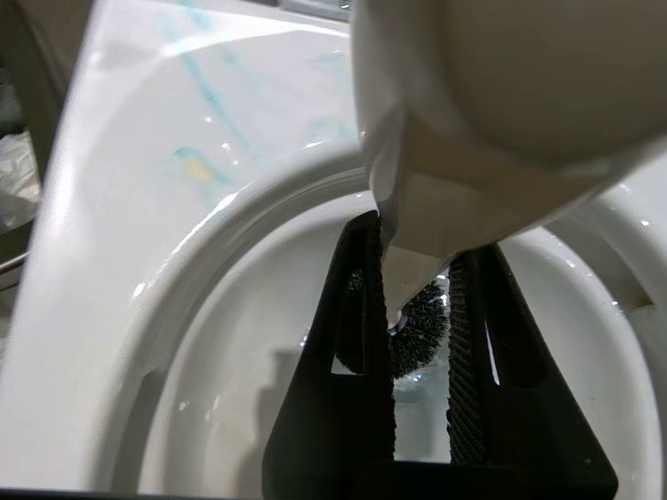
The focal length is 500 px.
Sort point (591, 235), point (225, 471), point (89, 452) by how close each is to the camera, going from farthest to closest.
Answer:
point (225, 471)
point (591, 235)
point (89, 452)

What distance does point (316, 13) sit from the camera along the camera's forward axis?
0.238 metres

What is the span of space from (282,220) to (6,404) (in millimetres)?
147

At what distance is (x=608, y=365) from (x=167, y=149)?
0.266m

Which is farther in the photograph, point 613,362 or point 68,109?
point 613,362

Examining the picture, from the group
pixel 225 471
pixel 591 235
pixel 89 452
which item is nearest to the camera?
pixel 89 452

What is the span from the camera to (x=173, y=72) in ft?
0.771

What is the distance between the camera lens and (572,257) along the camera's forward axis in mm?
278

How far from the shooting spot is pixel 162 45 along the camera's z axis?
23.7cm

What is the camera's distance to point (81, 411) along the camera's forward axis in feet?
0.680

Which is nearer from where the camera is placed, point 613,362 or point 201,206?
point 201,206

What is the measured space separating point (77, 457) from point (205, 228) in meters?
0.106

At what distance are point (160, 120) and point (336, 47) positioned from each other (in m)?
0.090

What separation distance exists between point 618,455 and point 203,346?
0.813ft

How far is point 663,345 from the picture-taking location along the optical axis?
0.249 m

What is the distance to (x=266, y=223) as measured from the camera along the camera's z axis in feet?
0.870

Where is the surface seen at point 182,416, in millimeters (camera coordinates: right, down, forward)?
(-85, 94, 285)

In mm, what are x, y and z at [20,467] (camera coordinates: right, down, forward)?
(-124, 86, 203)

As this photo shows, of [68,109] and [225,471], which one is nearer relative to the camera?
[68,109]

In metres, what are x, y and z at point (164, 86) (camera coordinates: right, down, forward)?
(-0.078, -0.076, 0.234)

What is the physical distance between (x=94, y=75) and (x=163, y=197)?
6.7 centimetres

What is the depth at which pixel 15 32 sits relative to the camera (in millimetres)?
379

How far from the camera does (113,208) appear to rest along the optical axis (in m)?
0.224
